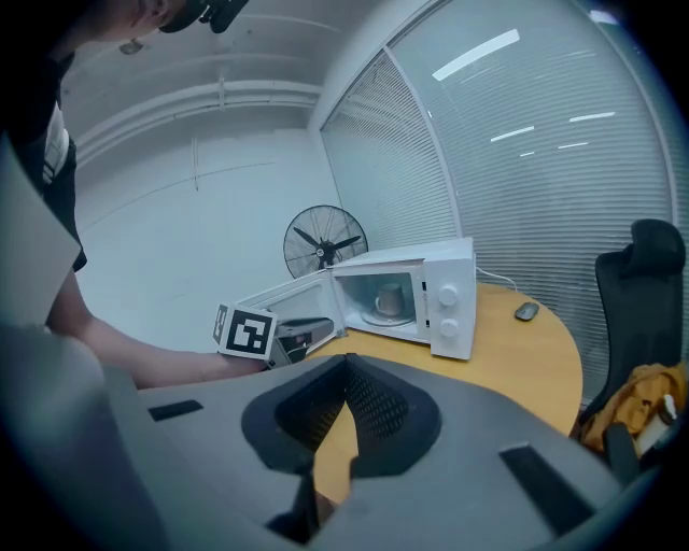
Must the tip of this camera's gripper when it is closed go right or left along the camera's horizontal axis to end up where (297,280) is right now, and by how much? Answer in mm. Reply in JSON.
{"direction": "left", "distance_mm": 142}

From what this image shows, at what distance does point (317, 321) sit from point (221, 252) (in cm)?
147.9

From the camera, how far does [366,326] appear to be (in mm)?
540

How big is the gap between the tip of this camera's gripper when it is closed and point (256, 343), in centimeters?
14.2

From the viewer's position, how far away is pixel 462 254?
288 mm

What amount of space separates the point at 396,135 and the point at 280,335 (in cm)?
124.9

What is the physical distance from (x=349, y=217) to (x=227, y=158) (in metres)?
1.43

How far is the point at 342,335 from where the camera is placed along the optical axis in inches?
22.96

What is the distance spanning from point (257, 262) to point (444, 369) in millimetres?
1571

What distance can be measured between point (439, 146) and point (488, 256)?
24.93 inches

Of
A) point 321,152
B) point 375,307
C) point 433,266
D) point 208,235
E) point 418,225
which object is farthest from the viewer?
point 321,152

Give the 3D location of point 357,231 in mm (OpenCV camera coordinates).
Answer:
(101, -346, 1273)

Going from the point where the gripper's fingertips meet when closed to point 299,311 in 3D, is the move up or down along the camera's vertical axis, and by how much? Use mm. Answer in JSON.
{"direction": "down", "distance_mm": 65}

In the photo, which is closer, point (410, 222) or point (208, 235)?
point (410, 222)

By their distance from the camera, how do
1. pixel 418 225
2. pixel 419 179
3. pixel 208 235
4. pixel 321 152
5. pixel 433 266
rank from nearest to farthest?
pixel 433 266 → pixel 419 179 → pixel 418 225 → pixel 208 235 → pixel 321 152

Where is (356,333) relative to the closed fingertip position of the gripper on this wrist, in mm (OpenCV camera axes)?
(50, 161, 477)

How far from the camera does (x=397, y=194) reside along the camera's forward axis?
1025mm

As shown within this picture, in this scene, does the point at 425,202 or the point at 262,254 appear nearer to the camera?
the point at 425,202

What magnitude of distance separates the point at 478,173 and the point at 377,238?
34.00 inches

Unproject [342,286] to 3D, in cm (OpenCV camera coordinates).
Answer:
(-0.9, 4.3, 60.5)

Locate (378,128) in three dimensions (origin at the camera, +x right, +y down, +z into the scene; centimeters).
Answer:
(23.6, -104.9, 92.0)

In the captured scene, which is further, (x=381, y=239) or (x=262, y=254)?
(x=262, y=254)

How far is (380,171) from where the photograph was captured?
107.0 cm

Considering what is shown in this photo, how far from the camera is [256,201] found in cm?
140.5

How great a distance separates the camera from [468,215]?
69.6cm

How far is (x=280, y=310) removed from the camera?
470 mm

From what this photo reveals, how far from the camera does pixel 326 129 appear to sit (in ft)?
4.44
